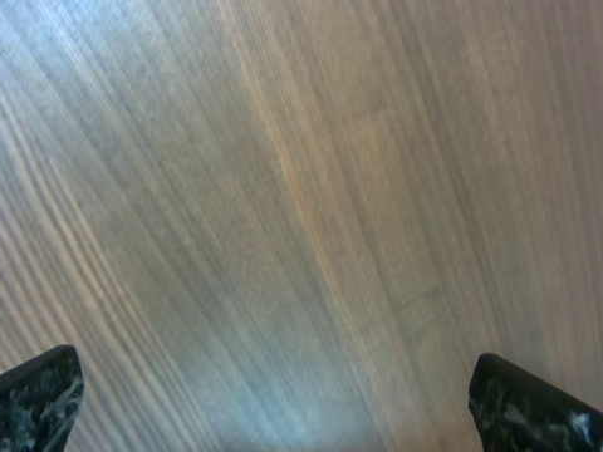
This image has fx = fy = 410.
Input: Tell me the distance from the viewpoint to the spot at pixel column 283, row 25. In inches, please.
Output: 10.5 in.
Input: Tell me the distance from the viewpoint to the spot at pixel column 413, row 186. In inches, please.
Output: 13.1 in.
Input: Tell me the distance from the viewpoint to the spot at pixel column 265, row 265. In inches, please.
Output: 11.5 in.
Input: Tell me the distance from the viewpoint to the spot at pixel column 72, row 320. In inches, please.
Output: 9.7 in.
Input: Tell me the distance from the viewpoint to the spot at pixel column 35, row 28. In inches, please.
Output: 8.4 in.
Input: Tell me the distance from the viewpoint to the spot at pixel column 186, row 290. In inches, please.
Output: 10.7 in.
